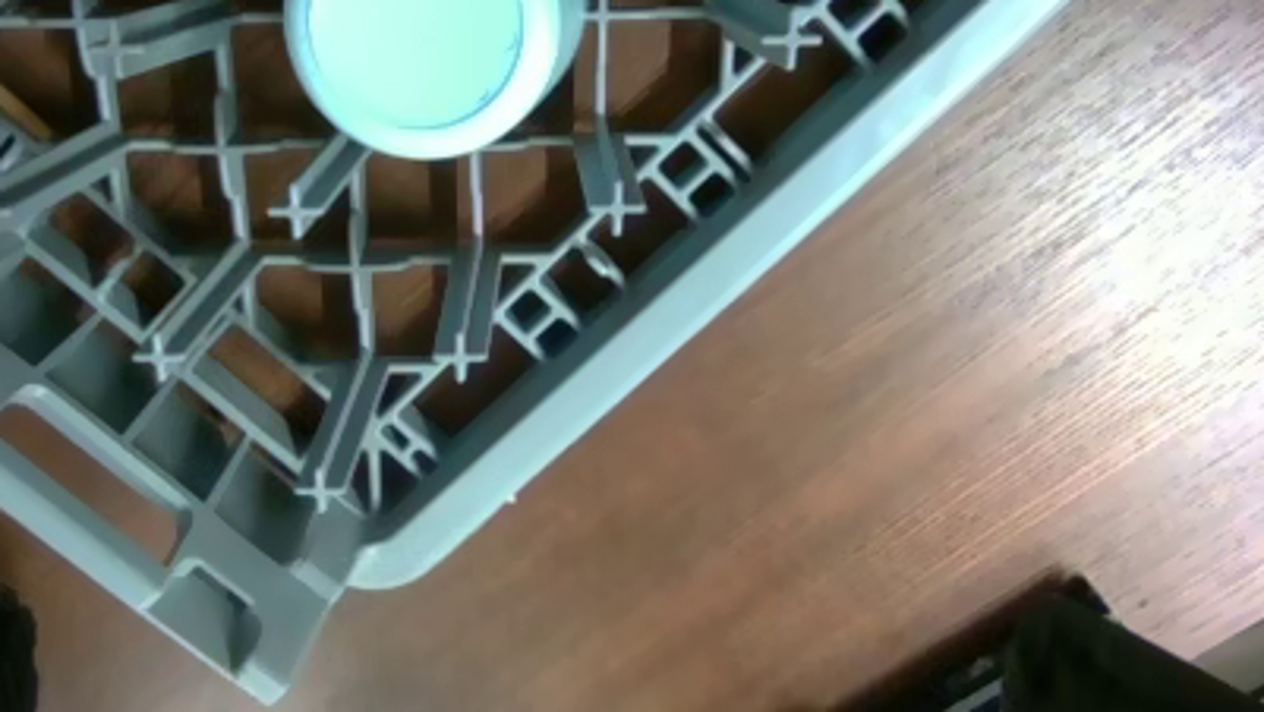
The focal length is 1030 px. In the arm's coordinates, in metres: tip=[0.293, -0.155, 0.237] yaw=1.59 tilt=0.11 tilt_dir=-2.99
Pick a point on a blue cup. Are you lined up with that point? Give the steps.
Blue cup: pixel (430, 4)
Where the gripper would land: (529, 145)
Offset right in the picture: about -0.020 m
Offset up in the picture: about 0.048 m
Picture right, in the arm's axes = (cos(yaw), sin(yaw)) = (cos(1.59), sin(1.59)) = (-0.019, 1.000)
Picture up, in the arm's axes = (-sin(yaw), cos(yaw)) = (-1.000, -0.019)
Move = offset right * picture right + offset up * picture up = -0.020 * (-0.019, 1.000) + 0.048 * (-1.000, -0.019) = (-0.048, -0.021) m
Target = tip + move = (0.293, -0.155) + (-0.048, -0.021) = (0.245, -0.176) m
Distance to move = sqrt((-0.048)^2 + (-0.021)^2) = 0.052 m
Lined up (within 0.02 m)? 0.052 >= 0.02, so no
